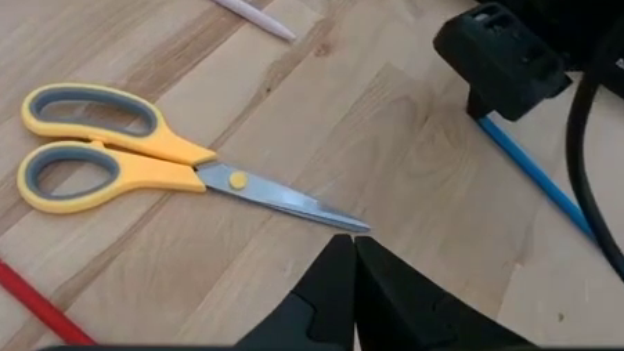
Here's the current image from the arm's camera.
The yellow-handled scissors at <161, 167> sits 233 millimetres from the camera.
The spot at <251, 76> lies at roughly 286 millimetres from the camera.
The range from the camera to the spot at <317, 311> is 67 millimetres.
From where the picture was taken, the spot at <433, 125> is about 310 millimetres away.
In this photo, of the spot at <507, 109> and the spot at <264, 14>, the more distant one is the spot at <264, 14>.
Comparing the spot at <558, 188> and the spot at <608, 83>, the smaller distance from the camera belongs to the spot at <558, 188>.
